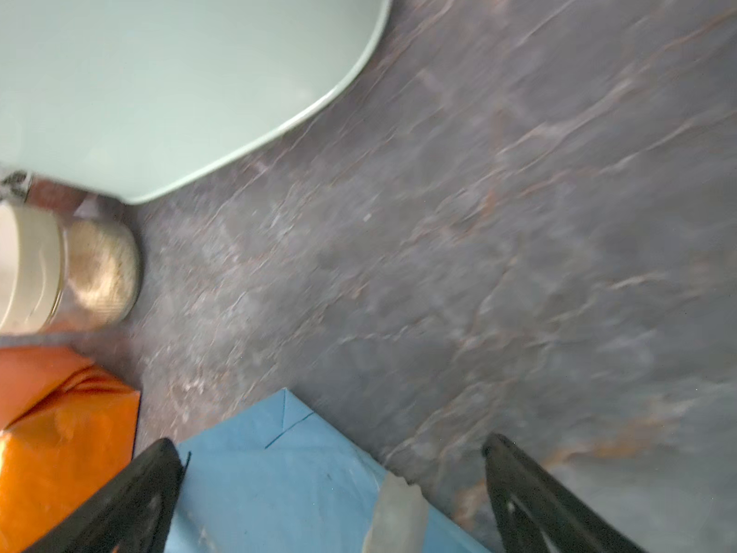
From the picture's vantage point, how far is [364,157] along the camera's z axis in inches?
6.08

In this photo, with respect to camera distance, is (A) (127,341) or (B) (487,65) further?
(A) (127,341)

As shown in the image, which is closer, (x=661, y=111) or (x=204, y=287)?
(x=661, y=111)

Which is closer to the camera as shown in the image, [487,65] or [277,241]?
[487,65]

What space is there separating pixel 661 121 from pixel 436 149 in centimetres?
7.1

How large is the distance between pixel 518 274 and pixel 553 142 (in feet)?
0.156

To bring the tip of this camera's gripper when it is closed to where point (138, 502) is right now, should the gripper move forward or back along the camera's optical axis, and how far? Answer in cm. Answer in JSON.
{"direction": "back", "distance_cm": 2.6}

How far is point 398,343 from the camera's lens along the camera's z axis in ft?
0.469

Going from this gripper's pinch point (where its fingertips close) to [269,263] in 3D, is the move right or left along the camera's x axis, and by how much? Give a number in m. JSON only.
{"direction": "left", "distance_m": 0.047}

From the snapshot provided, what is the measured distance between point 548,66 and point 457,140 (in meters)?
0.038

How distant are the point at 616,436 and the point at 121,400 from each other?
275 millimetres

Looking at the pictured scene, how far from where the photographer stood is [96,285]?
19.2cm

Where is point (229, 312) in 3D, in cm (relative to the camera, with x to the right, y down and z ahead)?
(-8.8, 2.1, 18.5)

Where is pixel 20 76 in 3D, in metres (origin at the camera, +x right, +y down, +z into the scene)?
(-0.124, -0.066, 0.094)

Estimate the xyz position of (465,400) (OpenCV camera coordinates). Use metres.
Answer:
(0.038, 0.047, 0.131)

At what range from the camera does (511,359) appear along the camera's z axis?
4.94 inches

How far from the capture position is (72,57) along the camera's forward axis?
0.305ft

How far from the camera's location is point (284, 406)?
150mm

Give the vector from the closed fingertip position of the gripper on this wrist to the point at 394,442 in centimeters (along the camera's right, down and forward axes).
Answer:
(2.2, 1.9, 4.7)

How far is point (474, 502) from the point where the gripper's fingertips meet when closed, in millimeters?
70

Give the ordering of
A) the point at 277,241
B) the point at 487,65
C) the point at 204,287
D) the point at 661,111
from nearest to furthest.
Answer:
the point at 661,111 < the point at 487,65 < the point at 277,241 < the point at 204,287

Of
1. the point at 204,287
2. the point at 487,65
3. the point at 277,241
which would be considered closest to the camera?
the point at 487,65

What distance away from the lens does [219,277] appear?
190 mm

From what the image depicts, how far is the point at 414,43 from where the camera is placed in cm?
14.8

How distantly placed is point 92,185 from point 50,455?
15.6cm

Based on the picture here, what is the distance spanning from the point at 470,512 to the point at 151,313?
232mm

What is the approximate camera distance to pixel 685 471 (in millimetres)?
106
